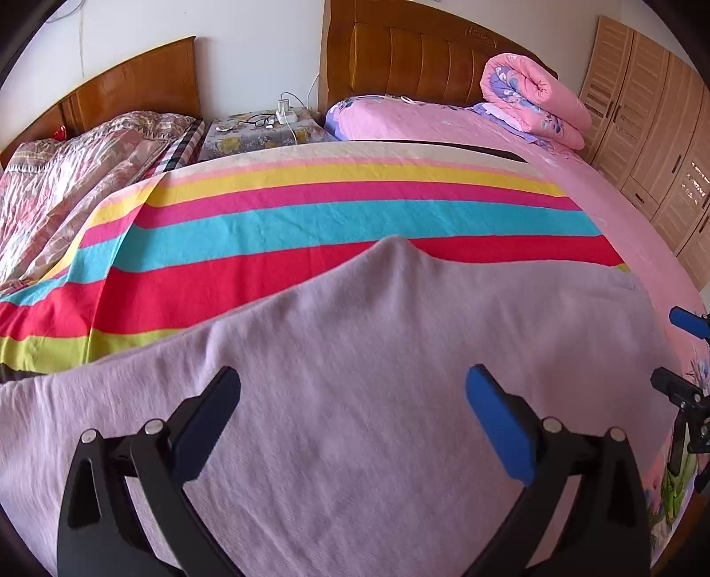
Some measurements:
is pixel column 430, row 122 further away than 50 centimetres from cam
Answer: yes
How far away from the viewer does the striped sheet located at column 310, row 213 sit?
Answer: 26.0 centimetres
Give me the depth of pixel column 147, row 439.
Answer: 5.6 centimetres
Find which of pixel column 134, row 381 and pixel column 250, row 511 lies farther from the camera.
Answer: pixel column 134, row 381
Need depth of the lilac pants located at column 355, row 399 from the camera.
Answer: 15.2 centimetres
How far does pixel column 404, row 298 lie from the point of view of this shot?
Answer: 19.0 centimetres
